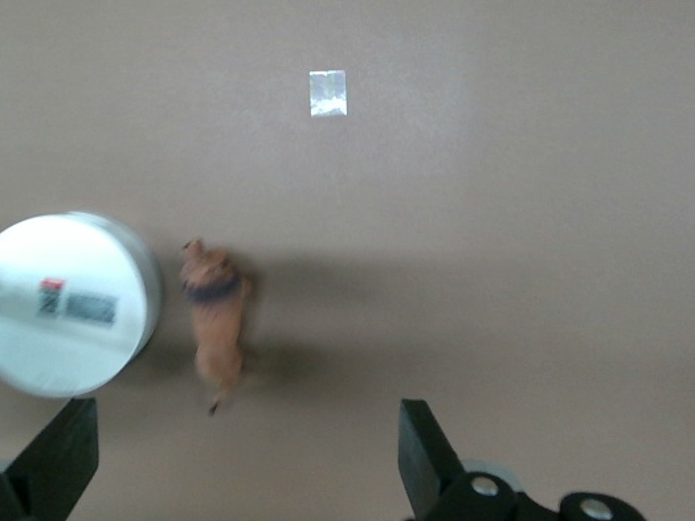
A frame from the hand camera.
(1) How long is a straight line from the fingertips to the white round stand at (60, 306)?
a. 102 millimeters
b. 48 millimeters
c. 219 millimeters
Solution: c
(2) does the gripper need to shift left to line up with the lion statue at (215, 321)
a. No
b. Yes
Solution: b
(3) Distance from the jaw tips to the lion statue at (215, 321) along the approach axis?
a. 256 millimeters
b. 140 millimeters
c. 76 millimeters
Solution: b
